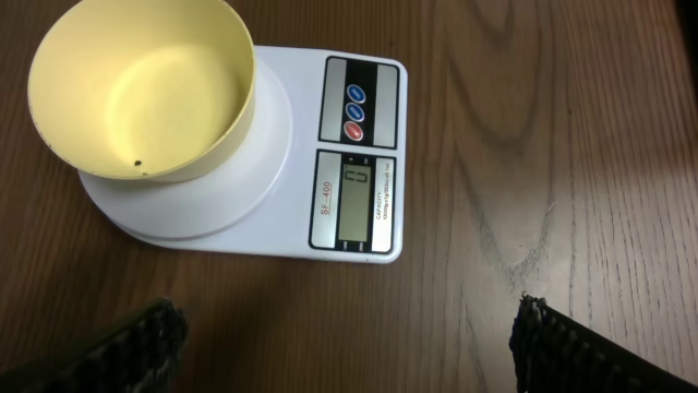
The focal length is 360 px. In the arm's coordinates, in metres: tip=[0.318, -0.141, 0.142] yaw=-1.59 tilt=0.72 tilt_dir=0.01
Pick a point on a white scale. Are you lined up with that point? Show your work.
White scale: at (301, 200)
Where the gripper would land if lowered vertically: (355, 303)
Error right in the image ≈ -0.036 m
Error up in the image ≈ 0.066 m
Image right, in the arm's axes = (cos(yaw), sin(yaw)) = (cos(-1.59), sin(-1.59)) = (-0.019, -1.000)
Image up, in the arm's axes = (-sin(yaw), cos(yaw)) = (1.000, -0.019)
Move = error right × image right + error up × image up = -0.036 × (-0.019, -1.000) + 0.066 × (1.000, -0.019) = (0.067, 0.035) m
Goal = tip + move = (0.318, -0.141) + (0.067, 0.035) = (0.385, -0.106) m
Distance to move = √(0.067² + 0.035²) = 0.076 m
Lined up (within 0.02 m)? 0.076 ≥ 0.02, so no
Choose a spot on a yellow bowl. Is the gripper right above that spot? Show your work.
Yellow bowl: at (142, 75)
Where the gripper would land if lowered vertically: (355, 303)
Error right in the image ≈ -0.140 m
Error up in the image ≈ 0.141 m
Image right, in the arm's axes = (cos(yaw), sin(yaw)) = (cos(-1.59), sin(-1.59)) = (-0.019, -1.000)
Image up, in the arm's axes = (-sin(yaw), cos(yaw)) = (1.000, -0.019)
Move = error right × image right + error up × image up = -0.140 × (-0.019, -1.000) + 0.141 × (1.000, -0.019) = (0.144, 0.137) m
Goal = tip + move = (0.318, -0.141) + (0.144, 0.137) = (0.462, -0.004) m
Distance to move = √(0.144² + 0.137²) = 0.199 m
Lined up (within 0.02 m)? 0.199 ≥ 0.02, so no
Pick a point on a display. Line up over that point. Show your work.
Display: at (354, 173)
Where the gripper would land if lowered vertically: (355, 303)
Error right in the image ≈ -0.001 m
Error up in the image ≈ 0.087 m
Image right, in the arm's axes = (cos(yaw), sin(yaw)) = (cos(-1.59), sin(-1.59)) = (-0.019, -1.000)
Image up, in the arm's axes = (-sin(yaw), cos(yaw)) = (1.000, -0.019)
Move = error right × image right + error up × image up = -0.001 × (-0.019, -1.000) + 0.087 × (1.000, -0.019) = (0.087, -0.001) m
Goal = tip + move = (0.318, -0.141) + (0.087, -0.001) = (0.405, -0.142) m
Distance to move = √(0.087² + (-0.001)²) = 0.087 m
Lined up before the move (within 0.02 m)? 0.087 ≥ 0.02, so no
